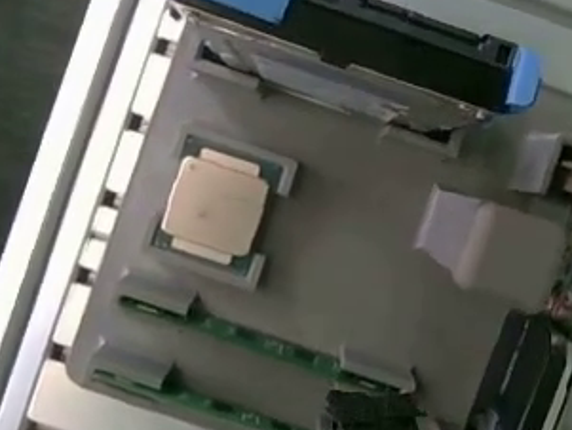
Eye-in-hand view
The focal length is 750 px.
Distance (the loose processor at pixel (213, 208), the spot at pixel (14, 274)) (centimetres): 11.1
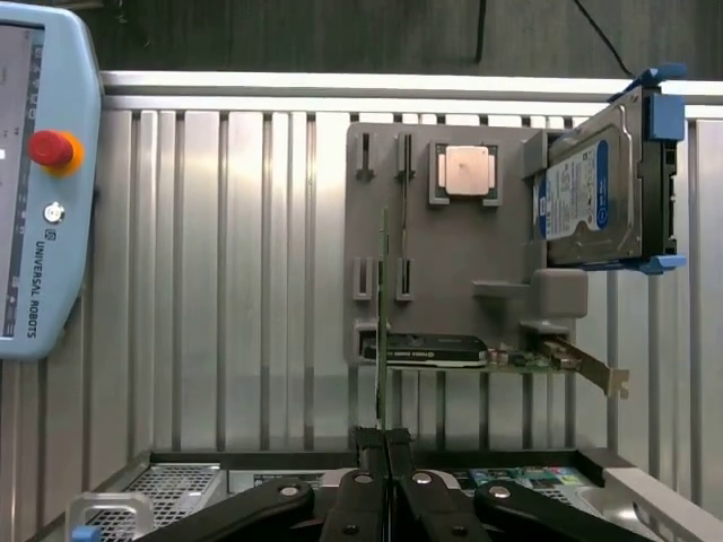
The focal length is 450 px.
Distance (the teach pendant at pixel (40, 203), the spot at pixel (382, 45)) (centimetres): 112.6
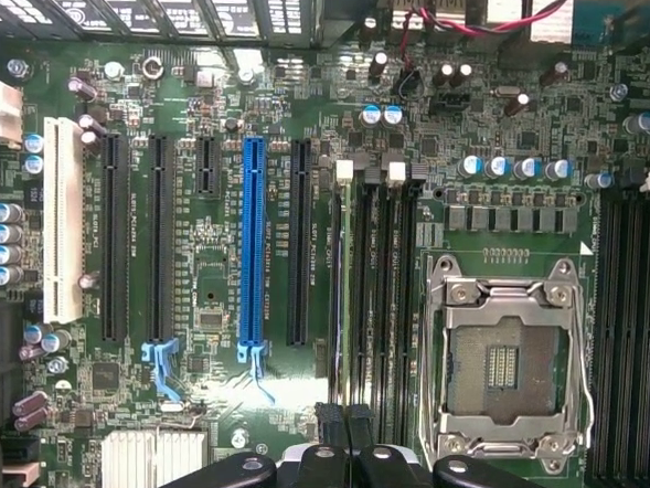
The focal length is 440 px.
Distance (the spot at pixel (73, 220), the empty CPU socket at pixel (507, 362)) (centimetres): 20.6
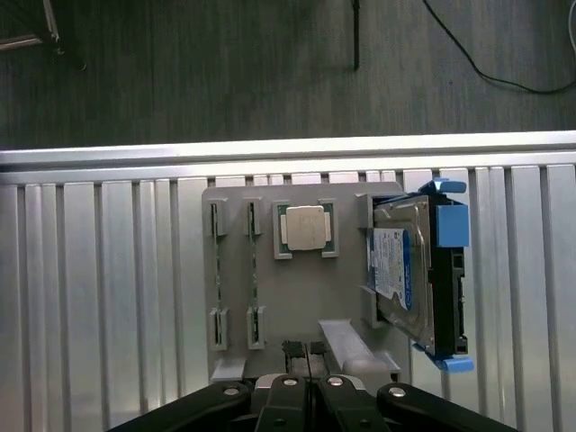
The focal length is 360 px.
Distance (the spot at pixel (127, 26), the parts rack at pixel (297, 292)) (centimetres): 125.7
